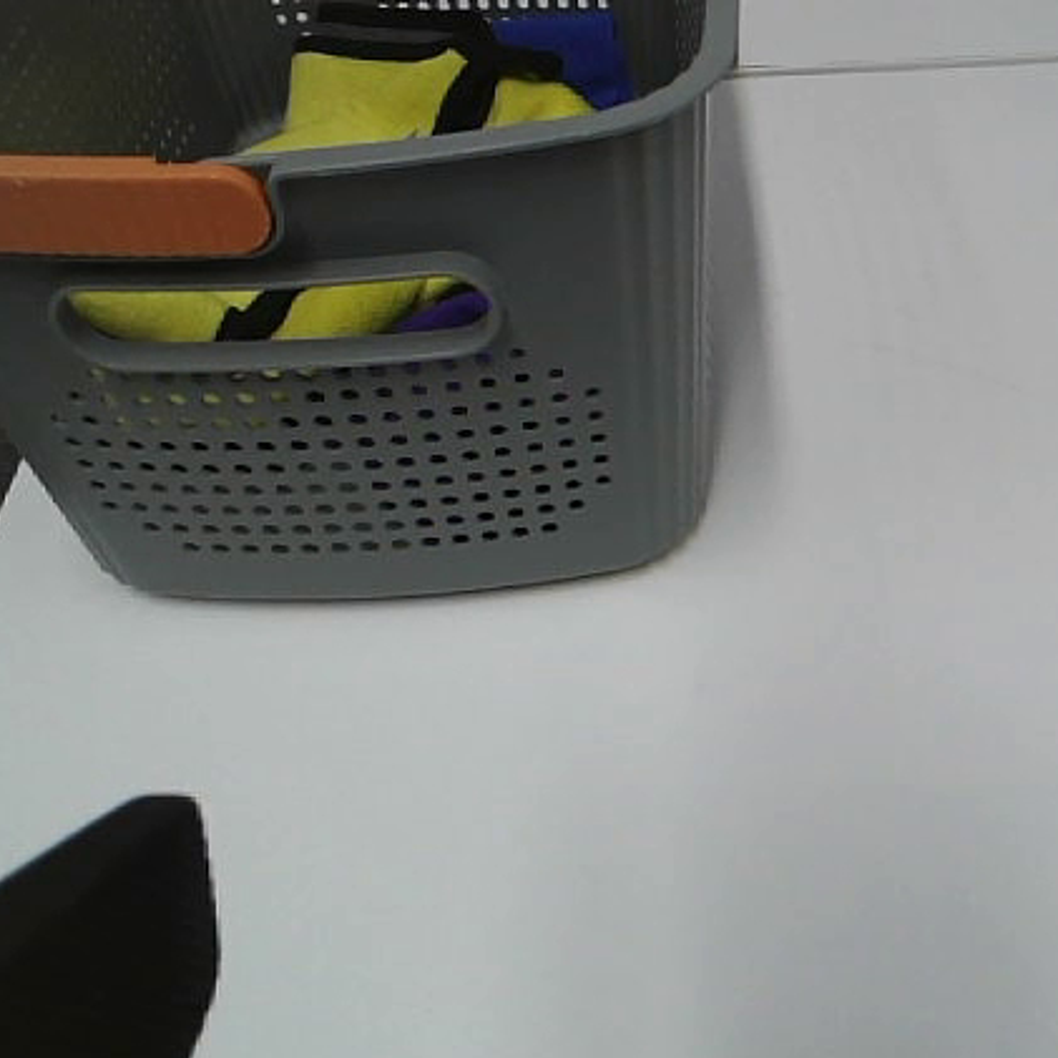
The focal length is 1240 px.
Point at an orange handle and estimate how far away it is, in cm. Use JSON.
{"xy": [79, 204], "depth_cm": 29.4}
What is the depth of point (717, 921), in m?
0.361
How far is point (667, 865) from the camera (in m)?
0.373
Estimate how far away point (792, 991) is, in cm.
34.8
